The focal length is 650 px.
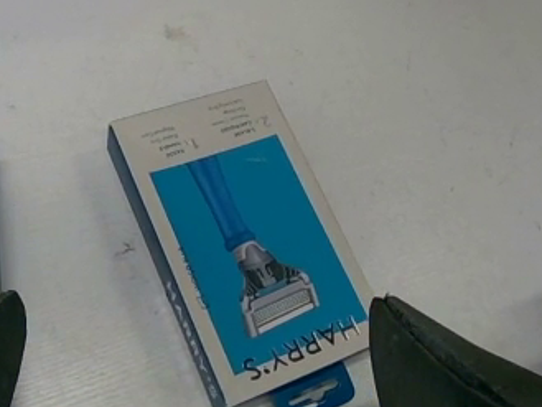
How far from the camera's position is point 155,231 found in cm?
37.8

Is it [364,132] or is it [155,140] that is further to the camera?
[364,132]

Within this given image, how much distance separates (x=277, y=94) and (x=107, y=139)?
0.135 m

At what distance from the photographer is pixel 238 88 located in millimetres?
434

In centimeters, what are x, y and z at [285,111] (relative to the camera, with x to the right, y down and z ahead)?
(1.0, -6.7, 47.6)

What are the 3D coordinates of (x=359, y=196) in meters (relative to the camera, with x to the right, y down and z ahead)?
(0.062, -0.004, 0.465)

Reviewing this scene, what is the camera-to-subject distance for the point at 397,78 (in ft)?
1.694

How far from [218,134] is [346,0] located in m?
0.192

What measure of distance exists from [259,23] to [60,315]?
0.266m

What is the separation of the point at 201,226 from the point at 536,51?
1.147ft

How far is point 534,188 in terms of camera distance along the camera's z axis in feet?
1.671

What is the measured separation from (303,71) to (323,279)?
176 millimetres

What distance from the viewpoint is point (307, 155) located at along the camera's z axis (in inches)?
18.38

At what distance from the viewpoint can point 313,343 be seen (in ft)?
1.233

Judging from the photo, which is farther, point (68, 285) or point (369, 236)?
point (369, 236)

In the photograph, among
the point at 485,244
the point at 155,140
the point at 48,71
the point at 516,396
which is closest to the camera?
the point at 516,396

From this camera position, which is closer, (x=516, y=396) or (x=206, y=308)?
(x=516, y=396)

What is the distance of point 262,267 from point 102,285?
0.099m

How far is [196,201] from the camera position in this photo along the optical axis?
0.393 m

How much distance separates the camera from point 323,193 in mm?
418

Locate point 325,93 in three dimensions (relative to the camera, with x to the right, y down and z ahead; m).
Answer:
(0.040, -0.082, 0.492)

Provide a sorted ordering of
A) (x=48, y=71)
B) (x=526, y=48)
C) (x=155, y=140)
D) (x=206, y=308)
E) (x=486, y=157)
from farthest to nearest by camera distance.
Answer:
(x=526, y=48), (x=486, y=157), (x=48, y=71), (x=155, y=140), (x=206, y=308)

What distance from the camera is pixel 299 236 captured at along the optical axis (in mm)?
402
